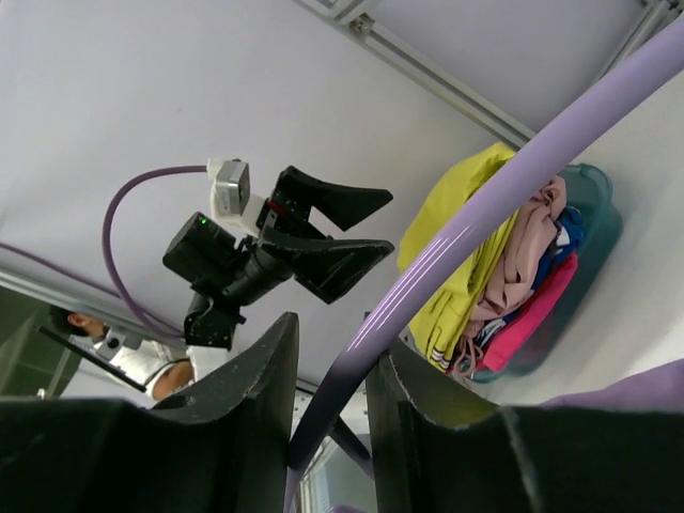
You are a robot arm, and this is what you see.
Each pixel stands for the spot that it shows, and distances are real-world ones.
[INFO] the point at [362, 304] ↔ the point at [126, 29] distance: 66 centimeters
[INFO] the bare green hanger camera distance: Not in the image
